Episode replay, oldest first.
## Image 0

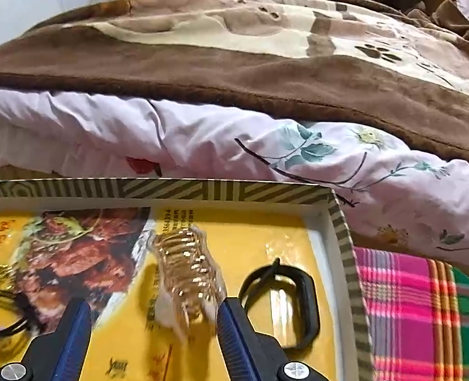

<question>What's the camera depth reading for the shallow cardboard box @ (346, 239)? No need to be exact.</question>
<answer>24 centimeters</answer>
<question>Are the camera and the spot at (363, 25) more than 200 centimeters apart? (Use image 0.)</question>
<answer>No</answer>
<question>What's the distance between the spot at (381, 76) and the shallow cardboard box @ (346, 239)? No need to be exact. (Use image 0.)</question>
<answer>61 centimeters</answer>
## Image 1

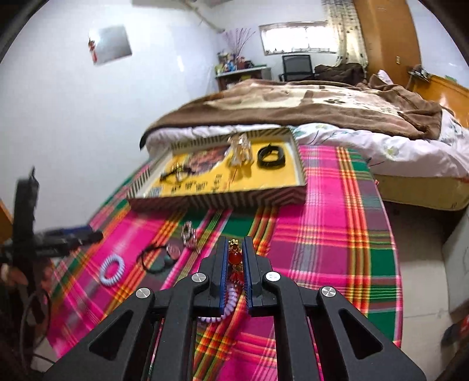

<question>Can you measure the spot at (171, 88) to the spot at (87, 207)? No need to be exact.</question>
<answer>146 centimeters</answer>
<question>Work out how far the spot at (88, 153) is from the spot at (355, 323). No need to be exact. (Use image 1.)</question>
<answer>156 centimeters</answer>
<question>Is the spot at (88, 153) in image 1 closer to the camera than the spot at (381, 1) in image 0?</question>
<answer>Yes</answer>
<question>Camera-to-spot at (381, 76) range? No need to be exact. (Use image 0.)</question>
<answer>70 centimeters</answer>
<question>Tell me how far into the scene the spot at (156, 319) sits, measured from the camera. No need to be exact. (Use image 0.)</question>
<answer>21 centimeters</answer>
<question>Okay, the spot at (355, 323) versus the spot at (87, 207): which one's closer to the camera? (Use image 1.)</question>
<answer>The spot at (355, 323)</answer>
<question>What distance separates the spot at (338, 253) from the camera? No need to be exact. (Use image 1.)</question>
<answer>18 centimeters</answer>
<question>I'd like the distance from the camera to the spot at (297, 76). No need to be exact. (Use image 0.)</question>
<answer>64 centimeters</answer>
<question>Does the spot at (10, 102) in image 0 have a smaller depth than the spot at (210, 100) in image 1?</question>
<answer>Yes</answer>
